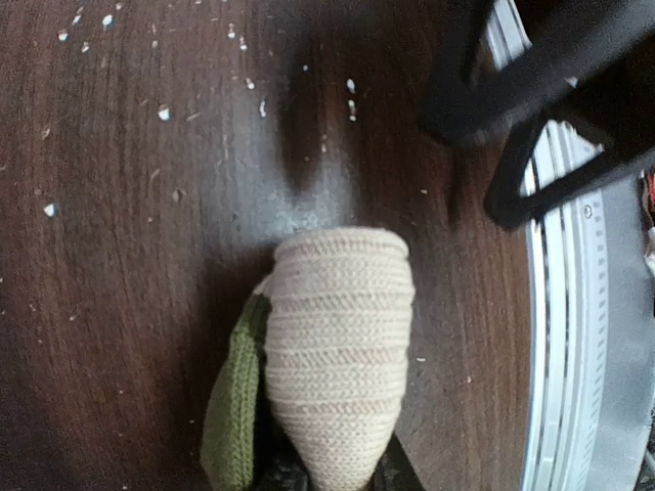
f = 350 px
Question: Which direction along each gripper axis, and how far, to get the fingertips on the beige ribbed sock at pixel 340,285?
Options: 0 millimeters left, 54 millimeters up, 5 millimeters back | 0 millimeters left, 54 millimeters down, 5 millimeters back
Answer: 0 millimeters left, 54 millimeters up, 5 millimeters back

